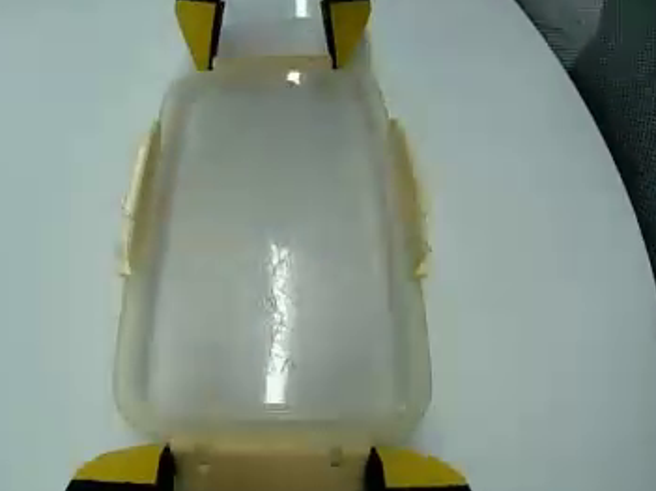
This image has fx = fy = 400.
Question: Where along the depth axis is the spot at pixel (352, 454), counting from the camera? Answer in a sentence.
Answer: Seen from the camera, the spot at pixel (352, 454) lies at a depth of 0.111 metres.

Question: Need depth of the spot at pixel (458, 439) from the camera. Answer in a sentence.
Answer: The camera sees the spot at pixel (458, 439) at a depth of 0.126 metres.

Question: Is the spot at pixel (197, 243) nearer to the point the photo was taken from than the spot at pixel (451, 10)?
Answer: yes

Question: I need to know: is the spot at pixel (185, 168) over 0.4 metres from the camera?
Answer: no

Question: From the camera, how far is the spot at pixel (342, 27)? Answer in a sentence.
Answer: Relative to the camera, the spot at pixel (342, 27) sits at a depth of 0.169 metres.

